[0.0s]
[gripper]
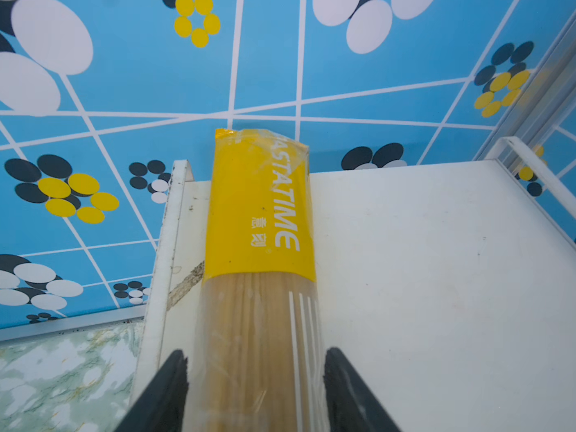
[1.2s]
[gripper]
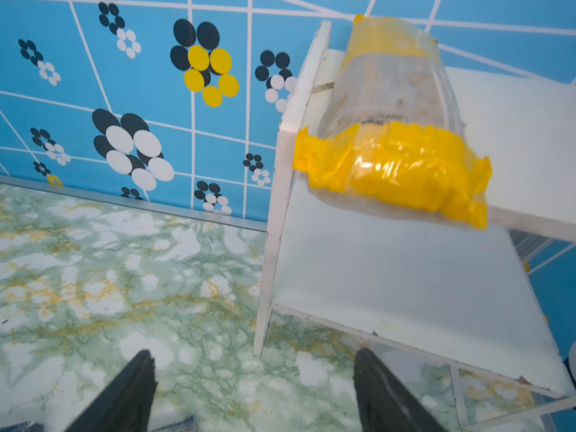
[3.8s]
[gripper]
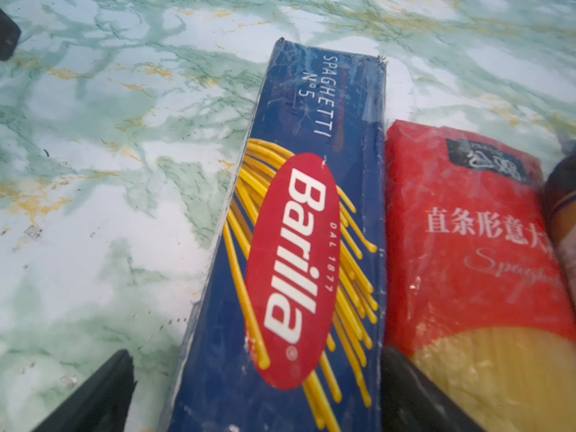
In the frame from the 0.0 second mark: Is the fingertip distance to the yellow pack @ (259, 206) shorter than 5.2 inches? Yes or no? Yes.
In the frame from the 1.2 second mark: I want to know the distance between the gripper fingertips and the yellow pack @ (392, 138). It's 4.0 inches.
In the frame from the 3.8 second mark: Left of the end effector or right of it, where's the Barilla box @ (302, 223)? The answer is right.
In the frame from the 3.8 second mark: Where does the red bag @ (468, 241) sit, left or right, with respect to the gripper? That's right.
